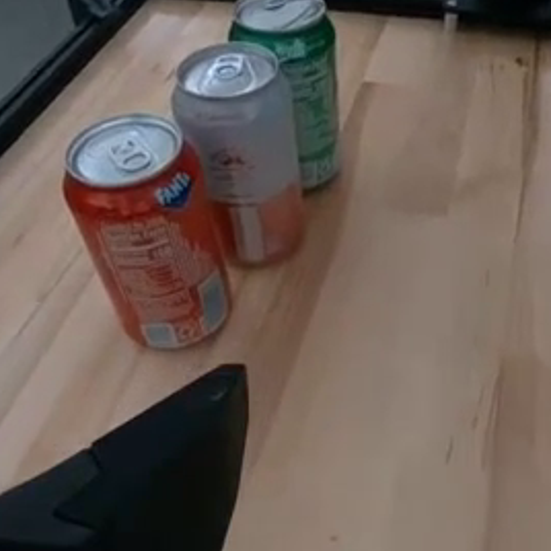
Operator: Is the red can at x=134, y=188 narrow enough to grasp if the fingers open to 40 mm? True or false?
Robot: False.
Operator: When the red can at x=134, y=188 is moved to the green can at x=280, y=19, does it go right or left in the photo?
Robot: Right.
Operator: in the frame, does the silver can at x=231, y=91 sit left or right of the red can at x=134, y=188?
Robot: Right.
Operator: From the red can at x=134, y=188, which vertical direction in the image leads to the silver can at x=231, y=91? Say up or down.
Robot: Up.
